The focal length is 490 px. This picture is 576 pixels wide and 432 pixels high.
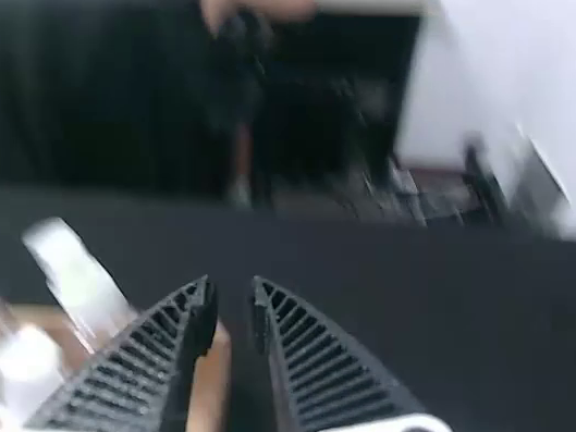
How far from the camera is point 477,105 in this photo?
142.9cm

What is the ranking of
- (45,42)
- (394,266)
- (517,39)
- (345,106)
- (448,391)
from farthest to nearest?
(345,106) > (517,39) > (45,42) > (394,266) > (448,391)

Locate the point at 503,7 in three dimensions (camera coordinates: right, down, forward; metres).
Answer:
(0.534, -0.519, 1.244)

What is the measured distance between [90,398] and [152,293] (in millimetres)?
274

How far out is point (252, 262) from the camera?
1.230ft

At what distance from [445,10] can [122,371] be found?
58.17 inches

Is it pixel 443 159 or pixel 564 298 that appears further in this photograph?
pixel 443 159

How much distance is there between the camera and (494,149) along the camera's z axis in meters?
1.353

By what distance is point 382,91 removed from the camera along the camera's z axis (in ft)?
5.178

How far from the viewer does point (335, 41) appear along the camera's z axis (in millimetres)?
1468

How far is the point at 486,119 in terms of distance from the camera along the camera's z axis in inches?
56.27

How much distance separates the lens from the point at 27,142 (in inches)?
23.13

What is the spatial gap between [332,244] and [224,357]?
0.474ft

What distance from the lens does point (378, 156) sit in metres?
1.702

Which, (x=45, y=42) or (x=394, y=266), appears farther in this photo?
(x=45, y=42)

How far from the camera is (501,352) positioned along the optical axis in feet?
1.042

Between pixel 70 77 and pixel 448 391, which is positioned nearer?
pixel 448 391

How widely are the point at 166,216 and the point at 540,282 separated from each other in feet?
0.957

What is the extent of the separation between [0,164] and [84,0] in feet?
0.754

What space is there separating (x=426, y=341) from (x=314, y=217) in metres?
0.139

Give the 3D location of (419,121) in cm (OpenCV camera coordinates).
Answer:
(43.3, -31.3, 164.7)

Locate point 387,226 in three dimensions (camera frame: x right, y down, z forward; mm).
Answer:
(80, 9, 406)

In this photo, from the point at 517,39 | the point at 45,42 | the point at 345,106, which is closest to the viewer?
the point at 45,42
